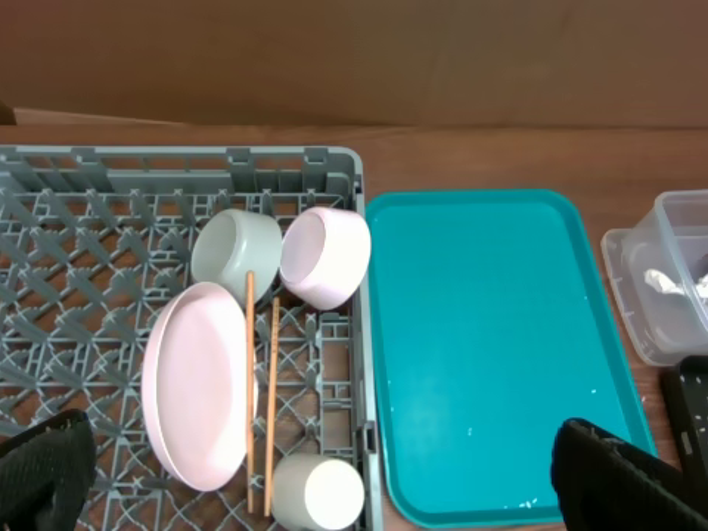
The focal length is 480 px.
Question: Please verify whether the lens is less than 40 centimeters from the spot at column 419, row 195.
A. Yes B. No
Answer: B

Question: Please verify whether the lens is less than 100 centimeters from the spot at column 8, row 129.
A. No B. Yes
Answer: B

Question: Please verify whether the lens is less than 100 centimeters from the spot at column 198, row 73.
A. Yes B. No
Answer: A

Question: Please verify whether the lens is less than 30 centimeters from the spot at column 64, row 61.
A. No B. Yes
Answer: A

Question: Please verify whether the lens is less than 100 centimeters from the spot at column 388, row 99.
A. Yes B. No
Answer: A

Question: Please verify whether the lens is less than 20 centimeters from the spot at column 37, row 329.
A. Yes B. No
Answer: B

